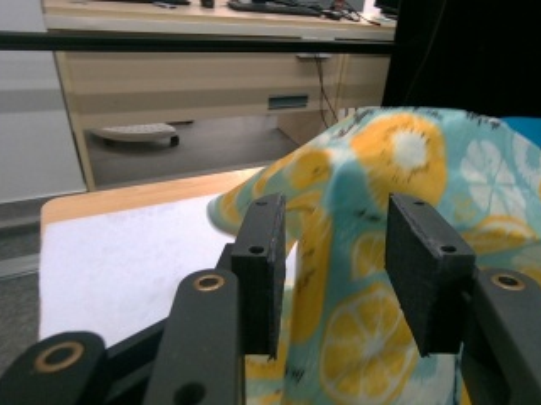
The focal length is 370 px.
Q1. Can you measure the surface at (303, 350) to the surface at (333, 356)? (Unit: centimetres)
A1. 1.3

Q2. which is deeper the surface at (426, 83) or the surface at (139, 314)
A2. surface at (426, 83)

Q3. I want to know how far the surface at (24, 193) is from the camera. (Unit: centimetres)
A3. 141.9

